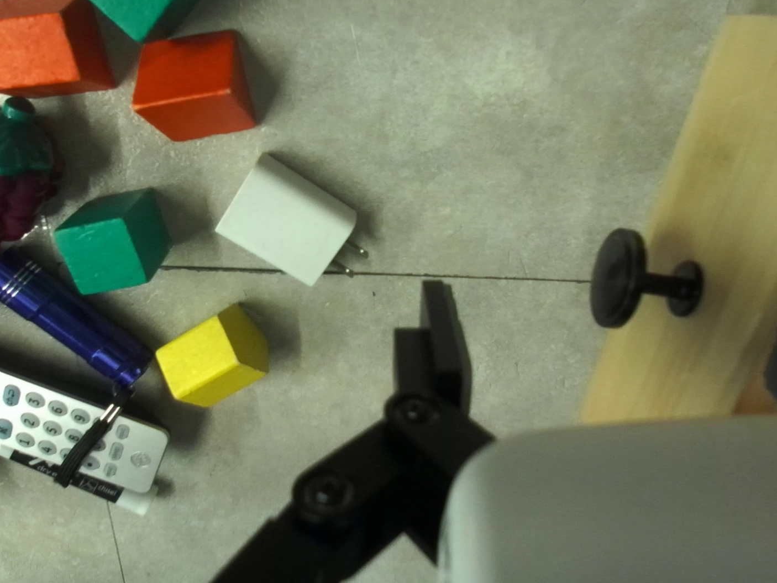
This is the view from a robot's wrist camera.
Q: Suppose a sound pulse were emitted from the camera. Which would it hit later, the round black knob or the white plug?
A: the white plug
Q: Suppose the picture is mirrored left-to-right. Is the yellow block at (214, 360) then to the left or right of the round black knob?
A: right
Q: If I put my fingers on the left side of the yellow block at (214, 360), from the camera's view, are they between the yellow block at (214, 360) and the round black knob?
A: no
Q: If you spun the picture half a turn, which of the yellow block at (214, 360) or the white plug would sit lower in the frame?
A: the white plug
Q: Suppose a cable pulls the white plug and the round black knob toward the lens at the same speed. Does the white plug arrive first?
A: no
